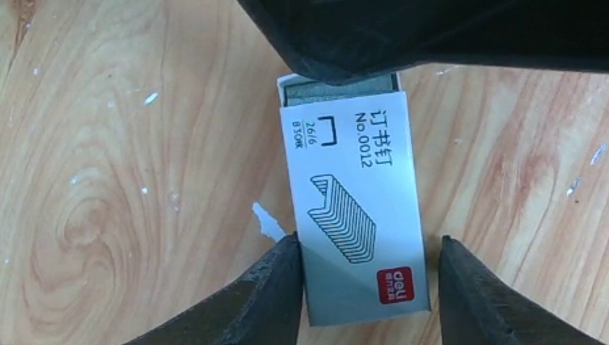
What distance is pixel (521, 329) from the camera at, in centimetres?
8.3 cm
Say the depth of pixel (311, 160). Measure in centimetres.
13.5 cm
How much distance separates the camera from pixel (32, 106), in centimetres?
16.3 cm
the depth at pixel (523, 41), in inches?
2.9 in
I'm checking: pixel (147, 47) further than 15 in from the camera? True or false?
False
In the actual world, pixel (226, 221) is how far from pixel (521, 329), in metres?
0.092 m
